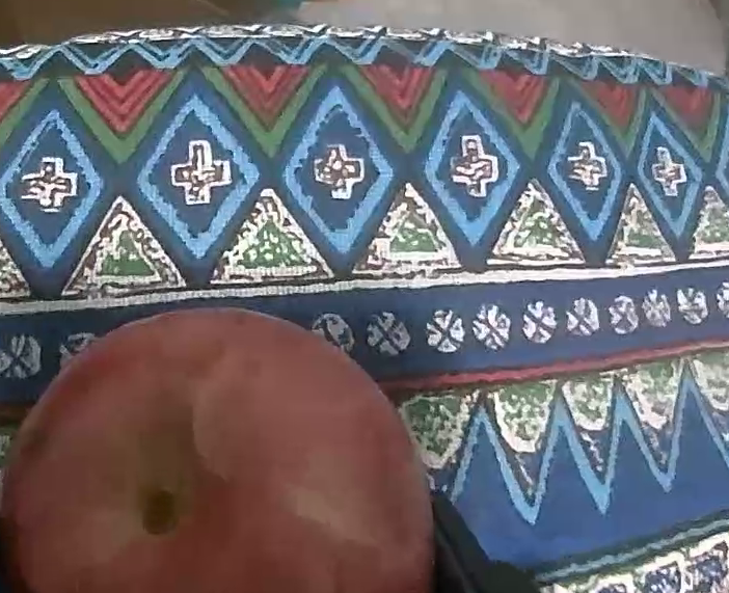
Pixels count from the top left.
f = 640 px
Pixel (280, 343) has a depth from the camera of 0.093 meters.
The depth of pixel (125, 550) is 0.076 meters.
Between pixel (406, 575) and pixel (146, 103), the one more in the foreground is pixel (406, 575).
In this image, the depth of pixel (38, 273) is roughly 0.134 meters.
